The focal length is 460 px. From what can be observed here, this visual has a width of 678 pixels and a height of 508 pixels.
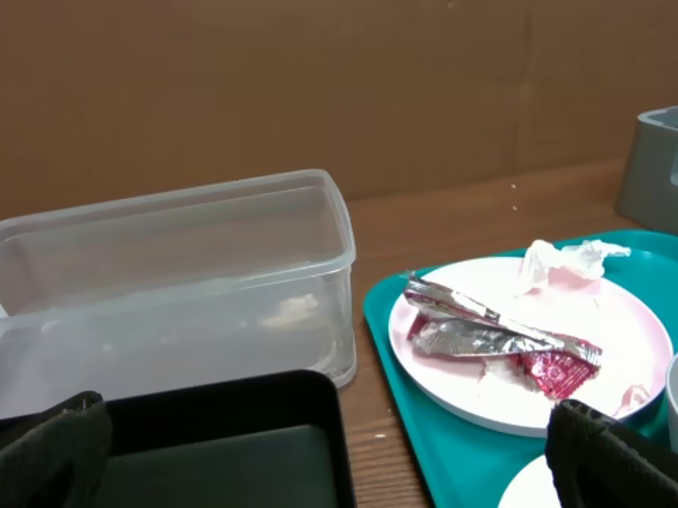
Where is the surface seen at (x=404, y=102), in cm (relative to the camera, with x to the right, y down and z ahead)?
(8.2, -18.9, 57.4)

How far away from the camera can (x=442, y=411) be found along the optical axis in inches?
11.71

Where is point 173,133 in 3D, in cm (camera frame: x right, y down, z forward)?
(-20.1, -14.6, 55.2)

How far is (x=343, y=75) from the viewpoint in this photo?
21.54 inches

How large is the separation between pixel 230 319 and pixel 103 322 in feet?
0.246

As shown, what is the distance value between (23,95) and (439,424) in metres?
0.551

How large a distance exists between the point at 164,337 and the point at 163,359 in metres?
0.021

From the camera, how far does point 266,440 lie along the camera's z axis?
29.2 centimetres

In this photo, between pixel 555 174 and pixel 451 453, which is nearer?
pixel 451 453

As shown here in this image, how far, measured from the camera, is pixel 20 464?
0.068 m

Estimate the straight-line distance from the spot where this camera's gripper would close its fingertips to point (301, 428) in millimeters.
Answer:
219

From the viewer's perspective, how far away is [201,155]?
0.570m

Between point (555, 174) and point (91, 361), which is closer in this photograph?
point (91, 361)

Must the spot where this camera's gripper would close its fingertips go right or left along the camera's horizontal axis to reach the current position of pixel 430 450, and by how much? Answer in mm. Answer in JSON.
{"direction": "right", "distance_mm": 57}

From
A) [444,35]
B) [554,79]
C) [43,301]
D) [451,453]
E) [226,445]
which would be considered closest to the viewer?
[451,453]

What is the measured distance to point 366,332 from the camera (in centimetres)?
38.0

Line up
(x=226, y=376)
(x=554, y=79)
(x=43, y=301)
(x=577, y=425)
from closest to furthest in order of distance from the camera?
(x=577, y=425), (x=226, y=376), (x=43, y=301), (x=554, y=79)

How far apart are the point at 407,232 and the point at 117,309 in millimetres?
341

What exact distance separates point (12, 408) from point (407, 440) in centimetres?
27.5

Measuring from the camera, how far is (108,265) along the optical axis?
1.457 feet

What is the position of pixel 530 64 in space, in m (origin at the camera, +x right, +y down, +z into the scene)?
(0.238, -0.237, 0.573)

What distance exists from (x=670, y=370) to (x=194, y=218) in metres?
0.379

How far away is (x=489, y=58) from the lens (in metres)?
0.563

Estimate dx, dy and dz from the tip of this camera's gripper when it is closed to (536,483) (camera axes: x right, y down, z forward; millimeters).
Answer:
(91, 69, 111)

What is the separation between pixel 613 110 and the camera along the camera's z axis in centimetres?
61.9

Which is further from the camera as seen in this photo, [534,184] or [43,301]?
[534,184]

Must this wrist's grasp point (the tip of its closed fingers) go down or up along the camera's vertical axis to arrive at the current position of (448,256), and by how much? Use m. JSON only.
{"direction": "up", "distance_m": 0.032}
